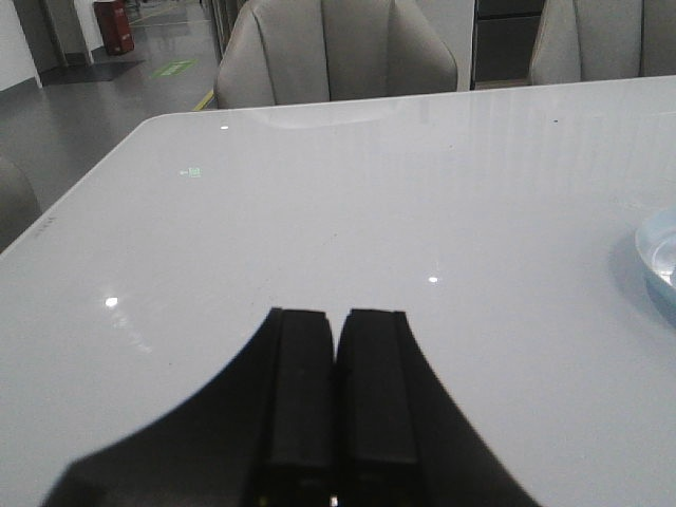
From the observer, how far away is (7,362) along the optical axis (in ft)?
1.220

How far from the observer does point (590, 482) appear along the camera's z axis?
25.7 centimetres

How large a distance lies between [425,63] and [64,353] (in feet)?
2.869

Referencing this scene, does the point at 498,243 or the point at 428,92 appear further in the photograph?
the point at 428,92

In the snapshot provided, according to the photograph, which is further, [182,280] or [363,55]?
[363,55]

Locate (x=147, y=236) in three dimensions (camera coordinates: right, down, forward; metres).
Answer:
(-0.191, 0.006, 0.519)

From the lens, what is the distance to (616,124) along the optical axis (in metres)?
0.671

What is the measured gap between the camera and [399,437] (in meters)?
0.074

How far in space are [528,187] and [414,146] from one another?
17.5cm

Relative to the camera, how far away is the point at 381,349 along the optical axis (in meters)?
0.096

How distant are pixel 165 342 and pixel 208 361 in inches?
1.71

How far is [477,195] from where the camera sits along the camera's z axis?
533 millimetres

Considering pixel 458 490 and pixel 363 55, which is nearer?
pixel 458 490

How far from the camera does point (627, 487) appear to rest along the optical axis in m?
0.252

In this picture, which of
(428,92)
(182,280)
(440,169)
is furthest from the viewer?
(428,92)

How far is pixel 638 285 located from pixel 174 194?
47.3 cm

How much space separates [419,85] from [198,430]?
105.7 centimetres

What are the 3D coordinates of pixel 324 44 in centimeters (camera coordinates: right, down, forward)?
(-3.1, -40.1, 112.6)

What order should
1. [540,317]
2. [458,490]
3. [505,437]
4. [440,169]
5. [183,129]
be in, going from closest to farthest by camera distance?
[458,490] < [505,437] < [540,317] < [440,169] < [183,129]

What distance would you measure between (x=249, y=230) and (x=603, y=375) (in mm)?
328

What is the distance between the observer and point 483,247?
44.8 cm

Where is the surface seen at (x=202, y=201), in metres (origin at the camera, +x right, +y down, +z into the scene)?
(-0.153, -0.032, 0.579)

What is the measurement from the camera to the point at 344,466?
73mm
